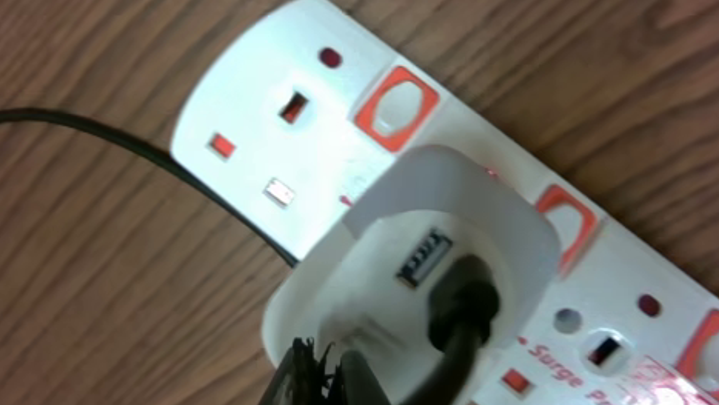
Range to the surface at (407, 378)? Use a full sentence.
Measured from the camera, the surface at (407, 378) is 11.2cm away.
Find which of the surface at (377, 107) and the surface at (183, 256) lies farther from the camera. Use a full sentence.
Of the surface at (377, 107) and the surface at (183, 256), the one farther from the camera is the surface at (183, 256).
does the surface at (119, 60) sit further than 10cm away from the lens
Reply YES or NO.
YES
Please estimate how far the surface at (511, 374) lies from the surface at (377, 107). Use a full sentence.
The distance from the surface at (511, 374) to the surface at (377, 107) is 8.4cm.
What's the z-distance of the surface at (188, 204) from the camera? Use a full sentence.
The estimated depth of the surface at (188, 204) from the camera is 17.8cm.
